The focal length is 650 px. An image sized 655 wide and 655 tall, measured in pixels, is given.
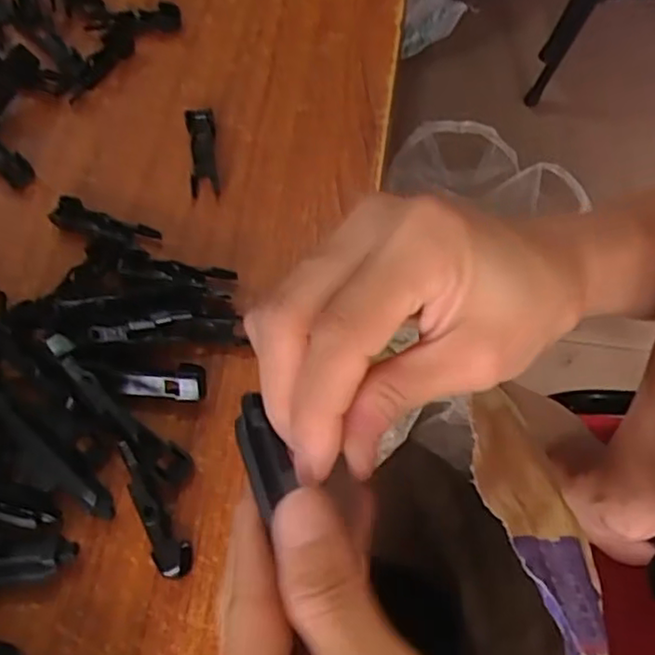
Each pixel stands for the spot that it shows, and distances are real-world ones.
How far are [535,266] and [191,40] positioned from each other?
11.15 inches

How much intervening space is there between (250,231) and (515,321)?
0.554 feet

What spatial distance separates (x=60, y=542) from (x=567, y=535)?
8.45 inches

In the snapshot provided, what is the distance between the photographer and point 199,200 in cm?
32.6

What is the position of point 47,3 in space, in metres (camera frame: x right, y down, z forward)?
(-0.171, -0.199, 0.395)

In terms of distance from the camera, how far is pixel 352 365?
0.171 m

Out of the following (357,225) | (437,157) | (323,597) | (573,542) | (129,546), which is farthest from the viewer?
(437,157)

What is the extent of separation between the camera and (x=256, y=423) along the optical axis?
19.3 cm

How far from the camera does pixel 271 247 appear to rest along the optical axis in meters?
0.318

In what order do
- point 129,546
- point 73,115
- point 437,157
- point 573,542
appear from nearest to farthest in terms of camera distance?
point 129,546 < point 573,542 < point 73,115 < point 437,157

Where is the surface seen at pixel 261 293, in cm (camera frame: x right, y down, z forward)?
(-3.1, -1.6, 30.2)

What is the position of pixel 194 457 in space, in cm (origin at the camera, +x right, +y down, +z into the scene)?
(-5.5, 5.4, 26.7)

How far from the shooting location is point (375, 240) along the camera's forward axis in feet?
0.591

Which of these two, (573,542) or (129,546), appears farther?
(573,542)

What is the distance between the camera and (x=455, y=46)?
122.3 cm

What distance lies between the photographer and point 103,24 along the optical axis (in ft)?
1.267

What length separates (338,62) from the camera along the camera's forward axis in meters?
0.373

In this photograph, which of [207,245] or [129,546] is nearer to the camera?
[129,546]

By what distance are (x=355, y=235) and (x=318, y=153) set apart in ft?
0.560

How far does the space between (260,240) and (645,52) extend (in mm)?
1168

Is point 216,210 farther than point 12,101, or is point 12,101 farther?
point 12,101

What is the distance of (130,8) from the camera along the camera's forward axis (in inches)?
15.34

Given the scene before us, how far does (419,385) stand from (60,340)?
0.511 feet
